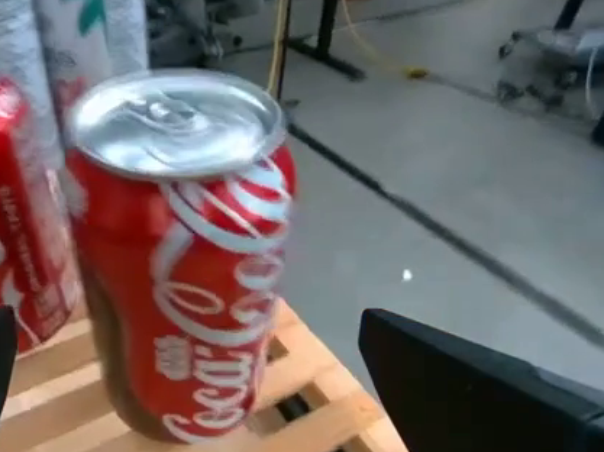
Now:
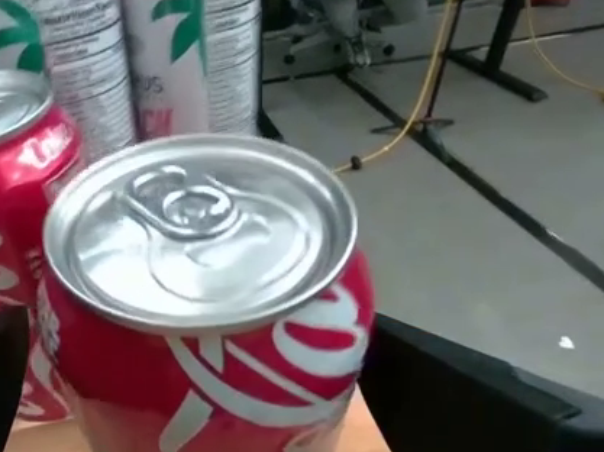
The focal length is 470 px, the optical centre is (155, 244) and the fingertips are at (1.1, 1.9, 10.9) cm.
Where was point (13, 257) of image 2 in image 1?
out of view
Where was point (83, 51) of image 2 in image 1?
[5, 30]
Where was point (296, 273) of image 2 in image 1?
[244, 148]
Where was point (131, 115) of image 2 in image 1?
[47, 85]
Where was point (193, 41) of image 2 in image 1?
[96, 18]
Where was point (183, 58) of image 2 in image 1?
[89, 33]
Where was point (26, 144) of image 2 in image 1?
out of view
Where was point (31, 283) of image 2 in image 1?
[4, 219]
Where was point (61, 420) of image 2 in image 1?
[32, 352]
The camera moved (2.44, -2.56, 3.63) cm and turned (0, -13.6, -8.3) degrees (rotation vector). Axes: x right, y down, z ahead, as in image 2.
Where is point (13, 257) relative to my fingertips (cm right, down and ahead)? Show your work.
Same point in image 1: out of view, so can't triangulate
Estimated depth ≈ 12.9 cm
Right of the camera = (x − centre x) × depth / focal length = (13 − 155) × 12.9 / 470 = -3.9 cm
Down from the camera = (y − centre y) × depth / focal length = (257 − 244) × 12.9 / 470 = 0.4 cm
Offset = (right, down, depth) − fingertips = (-3.9, 0.4, 12.9) − (1.1, 1.9, 10.9) = (-5.0, -1.5, 2.0) cm
Between the fingers? no
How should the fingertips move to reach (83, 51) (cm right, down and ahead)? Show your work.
Same point in image 1: (5, 30)
Lens distortion: small
Corrected for the turn = (5, 30) rotated by (0, 13.6, 8.3) degrees = (152, 27)
Disparity in x = 152 − 83 = 69 px
Pixels from centre = 152 − 155 = -3 px
Depth = (focal length × move right − pixels from centre × move ahead) / disparity = (470 × 2.44 − (-3) × 3.63) / 69 = (1146.8 − (-10.89)) / 69 = 1157.69 / 69 = 16.8 cm
Right of the camera = (x − centre x) × depth / focal length = (83 − 155) × 16.8 / 470 = -2.6 cm
Down from the camera = (y − centre y) × depth / focal length = (51 − 244) × 16.8 / 470 = -6.9 cm
Offset = (right, down, depth) − fingertips = (-2.6, -6.9, 16.8) − (1.1, 1.9, 10.9) = (-3.7, -8.8, 5.9) cm
Between the fingers? no
